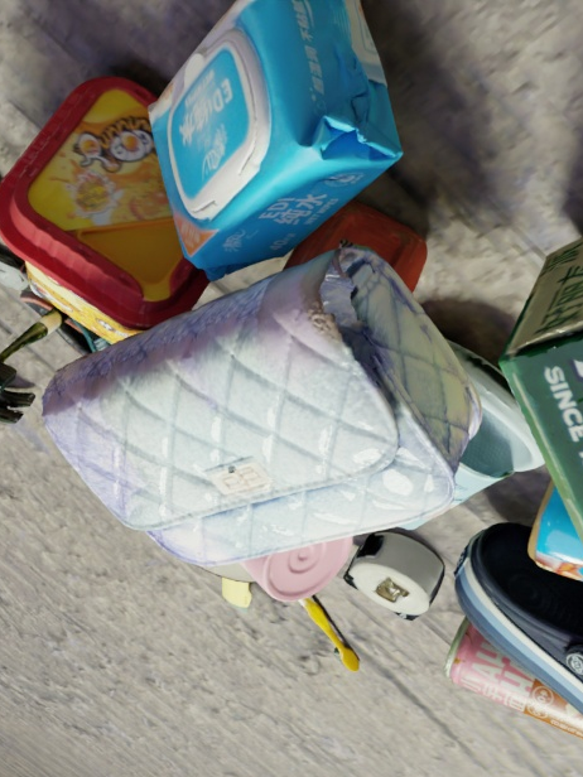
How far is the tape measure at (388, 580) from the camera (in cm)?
85.1
